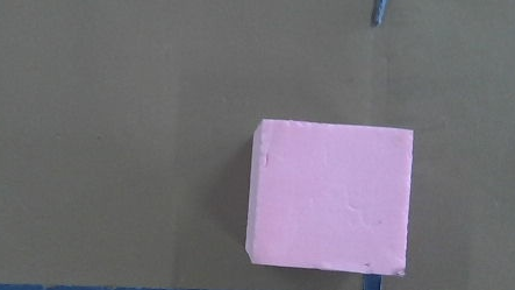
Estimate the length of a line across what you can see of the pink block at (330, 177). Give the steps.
True span ≈ 5.8 cm
Opposite edges: (324, 269), (334, 125)
Apparent span = √((334 − 324)² + (269 − 125)²) = 144 px
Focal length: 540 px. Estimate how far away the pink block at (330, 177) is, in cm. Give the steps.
Distance from the camera = focal length × true span ÷ apparent span = 540 × 5.8 ÷ 144 = 21.8 cm
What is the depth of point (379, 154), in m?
0.218
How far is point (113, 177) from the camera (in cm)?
27.4
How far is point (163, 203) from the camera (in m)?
0.274
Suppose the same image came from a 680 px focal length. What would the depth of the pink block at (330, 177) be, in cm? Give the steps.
Distance from the camera = focal length × true span ÷ apparent span = 680 × 5.8 ÷ 144 = 27.4 cm
